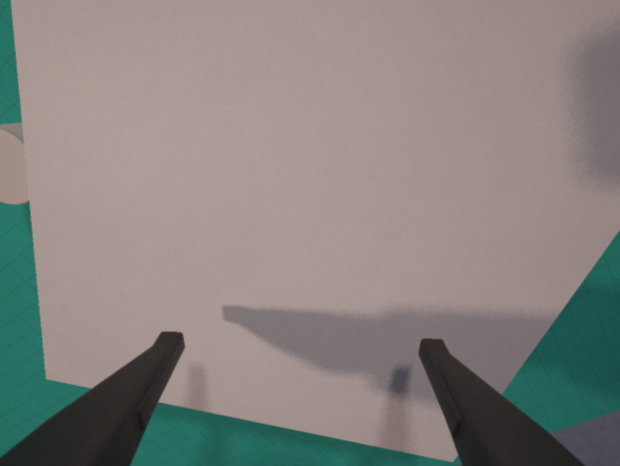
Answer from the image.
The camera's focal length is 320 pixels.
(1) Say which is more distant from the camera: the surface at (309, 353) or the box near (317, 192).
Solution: the surface at (309, 353)
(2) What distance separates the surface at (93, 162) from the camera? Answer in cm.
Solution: 10.4 centimetres
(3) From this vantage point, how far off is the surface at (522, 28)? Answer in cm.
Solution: 8.7 centimetres
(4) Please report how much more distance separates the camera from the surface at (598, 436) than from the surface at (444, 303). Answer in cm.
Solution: 130.6 centimetres
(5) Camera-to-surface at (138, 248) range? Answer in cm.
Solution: 11.6 centimetres
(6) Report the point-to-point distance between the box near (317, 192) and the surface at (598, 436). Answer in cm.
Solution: 207.5 centimetres
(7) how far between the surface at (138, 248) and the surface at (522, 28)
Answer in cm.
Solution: 13.9 centimetres
